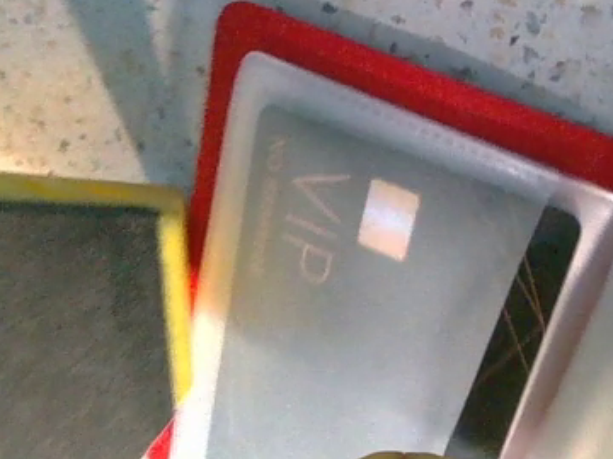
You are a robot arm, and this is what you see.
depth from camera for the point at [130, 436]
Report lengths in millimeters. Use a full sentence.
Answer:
In camera coordinates, the point at [130, 436] has a depth of 105 mm.
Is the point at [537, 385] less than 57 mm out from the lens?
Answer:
no
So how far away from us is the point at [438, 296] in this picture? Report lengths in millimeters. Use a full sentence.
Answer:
From the viewpoint of this photo, the point at [438, 296] is 101 mm away.
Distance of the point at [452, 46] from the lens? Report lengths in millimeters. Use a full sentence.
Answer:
The picture puts the point at [452, 46] at a depth of 98 mm.
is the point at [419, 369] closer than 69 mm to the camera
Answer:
no
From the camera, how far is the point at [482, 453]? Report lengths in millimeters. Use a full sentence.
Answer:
The depth of the point at [482, 453] is 102 mm.
